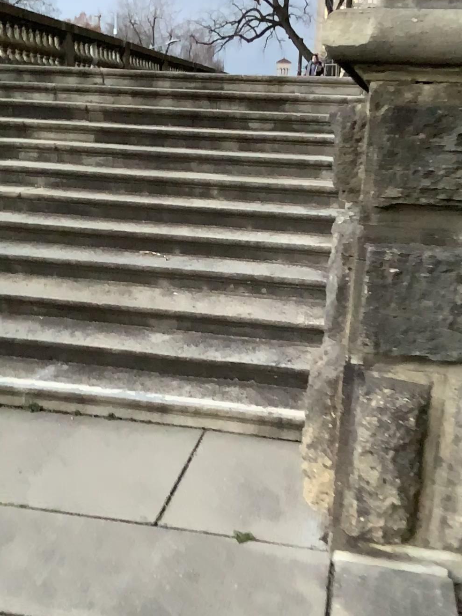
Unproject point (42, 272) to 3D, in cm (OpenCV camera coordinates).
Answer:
(-116, -22, 460)

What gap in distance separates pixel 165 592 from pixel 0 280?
2.67 m

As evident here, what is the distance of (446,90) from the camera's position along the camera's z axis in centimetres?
217

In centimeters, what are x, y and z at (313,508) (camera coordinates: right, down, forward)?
(33, 79, 294)

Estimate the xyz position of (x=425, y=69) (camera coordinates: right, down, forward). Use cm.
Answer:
(57, -70, 220)

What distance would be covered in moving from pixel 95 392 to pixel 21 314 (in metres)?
0.85

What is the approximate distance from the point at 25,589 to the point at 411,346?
56.9 inches

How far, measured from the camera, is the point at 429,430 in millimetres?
2409

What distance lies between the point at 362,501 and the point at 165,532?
2.46ft

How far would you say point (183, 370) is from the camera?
398 centimetres

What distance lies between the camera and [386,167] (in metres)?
2.23

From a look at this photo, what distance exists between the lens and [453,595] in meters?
2.51

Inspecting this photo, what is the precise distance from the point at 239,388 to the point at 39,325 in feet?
4.15

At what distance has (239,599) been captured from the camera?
2.37m

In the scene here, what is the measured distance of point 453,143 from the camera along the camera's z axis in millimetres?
2168

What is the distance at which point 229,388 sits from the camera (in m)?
3.81

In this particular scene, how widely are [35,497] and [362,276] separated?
1.56 meters

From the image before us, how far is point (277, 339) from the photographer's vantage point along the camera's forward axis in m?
4.10
